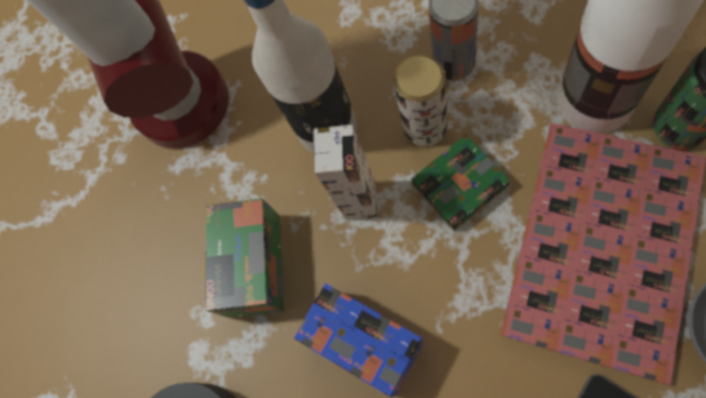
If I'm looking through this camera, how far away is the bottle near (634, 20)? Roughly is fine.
About 51 centimeters

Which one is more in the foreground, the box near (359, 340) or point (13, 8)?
The box near (359, 340)

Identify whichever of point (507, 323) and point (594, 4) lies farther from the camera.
Point (507, 323)

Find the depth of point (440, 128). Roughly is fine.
About 72 centimeters

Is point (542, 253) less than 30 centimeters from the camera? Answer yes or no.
No

